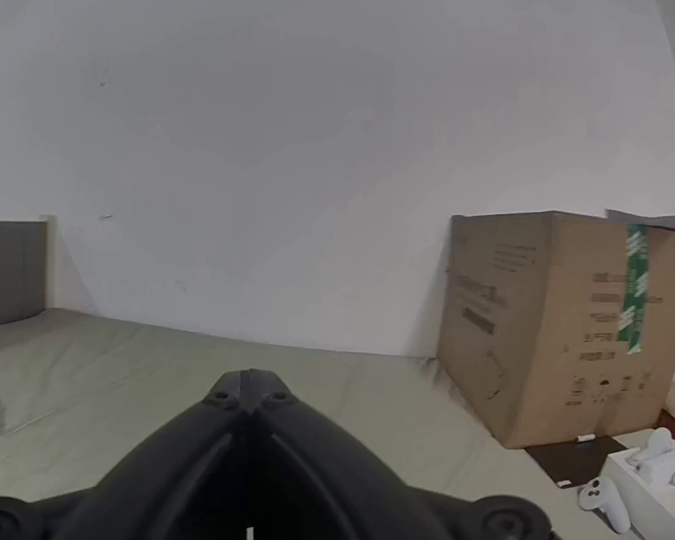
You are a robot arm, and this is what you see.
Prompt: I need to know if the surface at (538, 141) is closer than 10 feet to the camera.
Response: yes

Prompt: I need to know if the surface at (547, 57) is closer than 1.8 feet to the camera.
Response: no

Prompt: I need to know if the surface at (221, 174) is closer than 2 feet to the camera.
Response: no

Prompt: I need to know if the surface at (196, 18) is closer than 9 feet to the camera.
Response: yes

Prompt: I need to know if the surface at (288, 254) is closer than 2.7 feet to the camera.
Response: no

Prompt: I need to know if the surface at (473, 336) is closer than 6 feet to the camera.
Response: yes

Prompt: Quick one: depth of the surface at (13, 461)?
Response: approximately 1.3 feet

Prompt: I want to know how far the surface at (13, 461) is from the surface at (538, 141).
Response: approximately 5.7 feet

